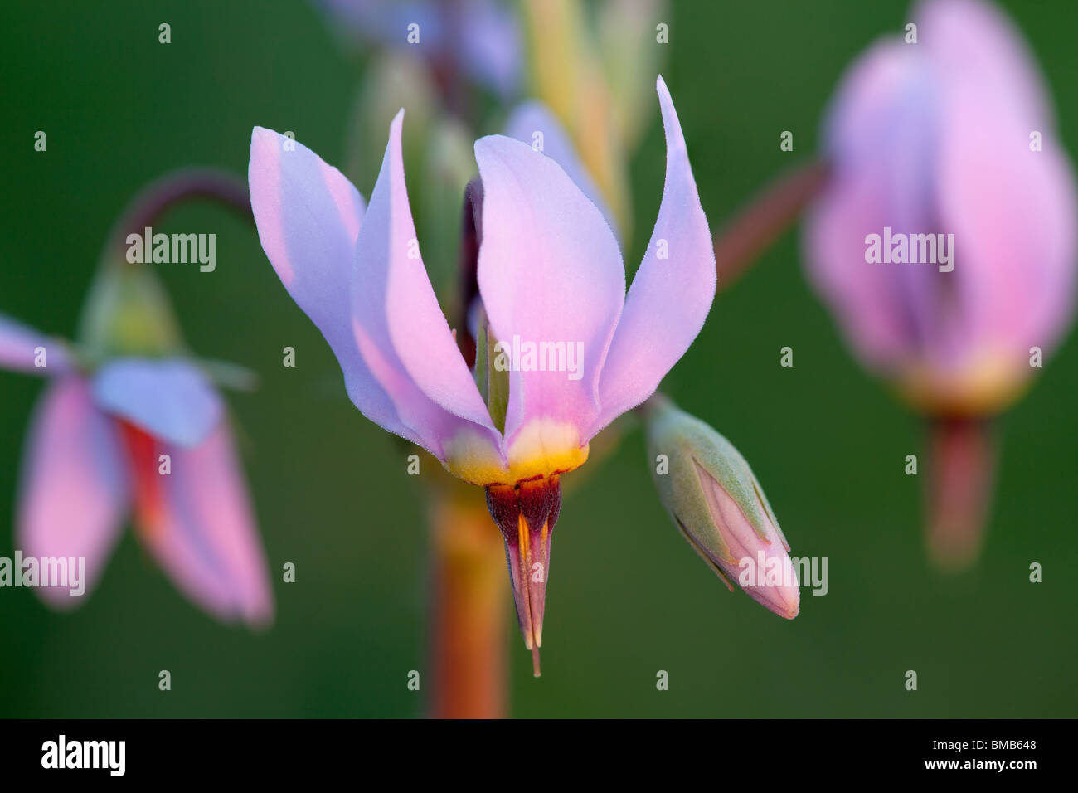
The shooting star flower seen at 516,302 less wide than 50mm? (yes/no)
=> Yes.
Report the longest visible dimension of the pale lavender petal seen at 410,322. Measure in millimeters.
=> 16mm.
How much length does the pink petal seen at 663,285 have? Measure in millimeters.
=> 17mm.
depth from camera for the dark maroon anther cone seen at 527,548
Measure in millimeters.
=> 100mm.
